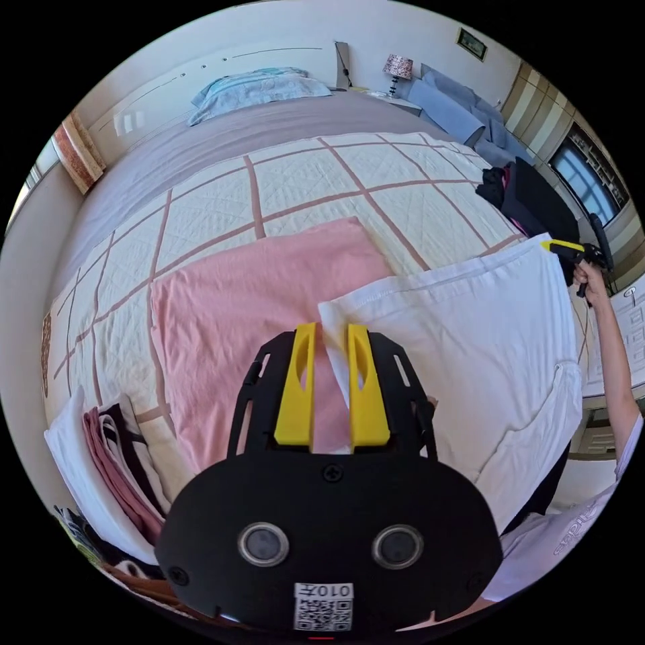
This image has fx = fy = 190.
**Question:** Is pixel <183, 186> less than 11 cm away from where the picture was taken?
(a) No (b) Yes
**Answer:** a

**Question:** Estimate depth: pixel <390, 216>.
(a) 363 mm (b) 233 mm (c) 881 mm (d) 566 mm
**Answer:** b

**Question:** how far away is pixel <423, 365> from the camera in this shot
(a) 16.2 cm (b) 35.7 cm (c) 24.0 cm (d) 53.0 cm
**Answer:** a

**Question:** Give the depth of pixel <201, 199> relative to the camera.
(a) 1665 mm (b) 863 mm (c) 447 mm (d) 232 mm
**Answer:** d

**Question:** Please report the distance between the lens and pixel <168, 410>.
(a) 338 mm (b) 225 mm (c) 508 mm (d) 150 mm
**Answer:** d

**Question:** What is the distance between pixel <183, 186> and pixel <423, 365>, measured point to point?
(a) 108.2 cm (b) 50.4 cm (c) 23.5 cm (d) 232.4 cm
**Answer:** b

